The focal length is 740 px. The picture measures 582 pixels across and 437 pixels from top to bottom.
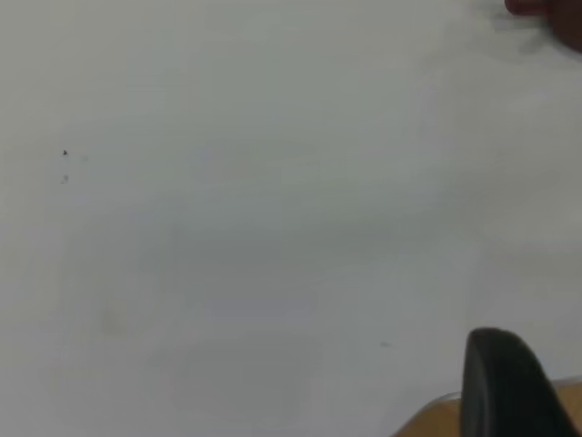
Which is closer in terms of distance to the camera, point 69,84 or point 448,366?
point 448,366

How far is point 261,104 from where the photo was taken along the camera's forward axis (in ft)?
1.83

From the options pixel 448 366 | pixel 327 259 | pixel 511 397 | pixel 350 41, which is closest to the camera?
pixel 511 397

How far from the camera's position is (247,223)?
516mm

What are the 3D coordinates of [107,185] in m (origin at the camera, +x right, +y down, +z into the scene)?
(-0.131, -0.023, 0.528)

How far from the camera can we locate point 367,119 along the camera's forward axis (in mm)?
552

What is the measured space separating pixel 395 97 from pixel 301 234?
0.13m

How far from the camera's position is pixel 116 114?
55.5 cm

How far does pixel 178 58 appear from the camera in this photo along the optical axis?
1.891 ft

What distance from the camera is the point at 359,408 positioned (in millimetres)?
461

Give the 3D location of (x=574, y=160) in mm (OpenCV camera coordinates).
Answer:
(203, -42, 536)

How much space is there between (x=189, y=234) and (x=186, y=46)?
0.530 feet

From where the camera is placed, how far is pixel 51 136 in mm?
546

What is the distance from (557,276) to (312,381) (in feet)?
0.58

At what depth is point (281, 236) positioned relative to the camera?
1.677 feet

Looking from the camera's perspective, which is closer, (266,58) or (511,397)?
(511,397)

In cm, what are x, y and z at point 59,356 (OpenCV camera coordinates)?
(-14.7, 8.8, 47.7)

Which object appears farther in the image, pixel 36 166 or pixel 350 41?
pixel 350 41

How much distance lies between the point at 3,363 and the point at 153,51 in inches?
10.13

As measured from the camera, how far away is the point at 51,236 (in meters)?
0.51

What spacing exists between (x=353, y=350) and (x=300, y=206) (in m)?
0.11

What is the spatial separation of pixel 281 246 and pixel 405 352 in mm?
109

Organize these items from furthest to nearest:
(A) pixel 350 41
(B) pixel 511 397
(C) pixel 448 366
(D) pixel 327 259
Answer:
(A) pixel 350 41 > (D) pixel 327 259 > (C) pixel 448 366 > (B) pixel 511 397
